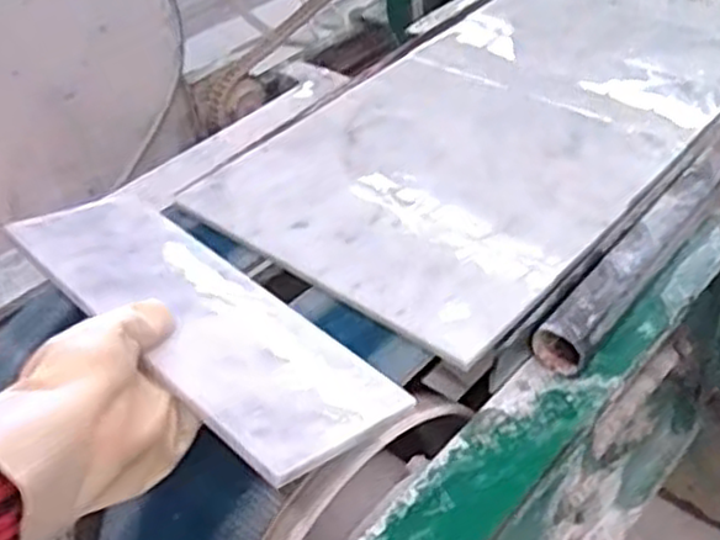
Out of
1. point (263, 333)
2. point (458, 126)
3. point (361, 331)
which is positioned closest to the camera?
point (263, 333)

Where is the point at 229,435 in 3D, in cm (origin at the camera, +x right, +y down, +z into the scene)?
(-6.8, 8.7, 45.2)

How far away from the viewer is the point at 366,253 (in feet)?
2.098

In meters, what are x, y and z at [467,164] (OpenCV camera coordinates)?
(0.089, -0.087, 0.706)

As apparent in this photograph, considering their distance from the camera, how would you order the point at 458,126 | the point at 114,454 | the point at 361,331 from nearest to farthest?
1. the point at 114,454
2. the point at 361,331
3. the point at 458,126

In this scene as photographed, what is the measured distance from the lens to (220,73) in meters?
1.730

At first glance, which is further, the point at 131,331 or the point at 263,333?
the point at 263,333

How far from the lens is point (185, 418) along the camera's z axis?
0.492 metres

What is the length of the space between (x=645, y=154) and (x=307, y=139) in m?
0.290

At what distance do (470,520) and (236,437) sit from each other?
0.485 feet

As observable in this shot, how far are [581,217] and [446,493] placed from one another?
249 mm

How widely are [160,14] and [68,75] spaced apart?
21.2 centimetres

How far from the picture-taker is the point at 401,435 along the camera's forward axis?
1.792ft

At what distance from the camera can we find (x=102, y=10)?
155.6 cm

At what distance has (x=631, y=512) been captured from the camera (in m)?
0.741

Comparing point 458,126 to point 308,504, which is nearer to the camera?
point 308,504

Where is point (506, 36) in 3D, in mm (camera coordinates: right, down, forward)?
(151, -242, 881)

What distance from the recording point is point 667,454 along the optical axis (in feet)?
2.566

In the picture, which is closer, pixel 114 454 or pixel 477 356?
pixel 114 454

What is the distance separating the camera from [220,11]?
9.156ft

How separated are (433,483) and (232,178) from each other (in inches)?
13.17

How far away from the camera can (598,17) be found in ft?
2.981

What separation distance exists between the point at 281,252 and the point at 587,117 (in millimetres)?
319
